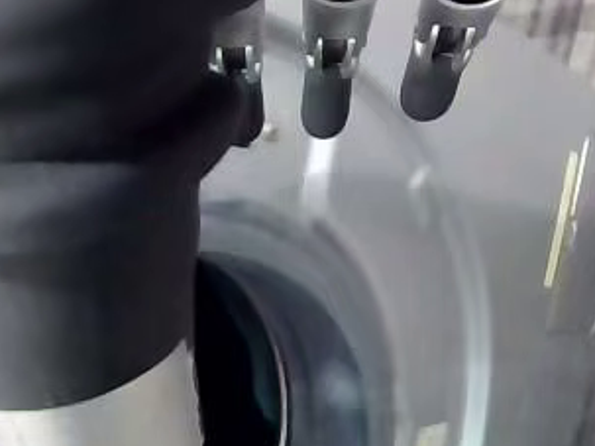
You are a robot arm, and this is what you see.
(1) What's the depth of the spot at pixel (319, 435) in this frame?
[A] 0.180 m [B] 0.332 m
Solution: B
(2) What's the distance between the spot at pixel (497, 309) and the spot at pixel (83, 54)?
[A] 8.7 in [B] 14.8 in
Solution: B
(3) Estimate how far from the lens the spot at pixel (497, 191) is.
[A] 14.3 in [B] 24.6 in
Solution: A
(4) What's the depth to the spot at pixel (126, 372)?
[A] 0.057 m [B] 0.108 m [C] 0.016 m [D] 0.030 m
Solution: A
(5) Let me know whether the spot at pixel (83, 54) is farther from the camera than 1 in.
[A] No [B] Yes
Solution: B
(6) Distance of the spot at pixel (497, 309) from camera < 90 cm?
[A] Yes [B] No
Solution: A
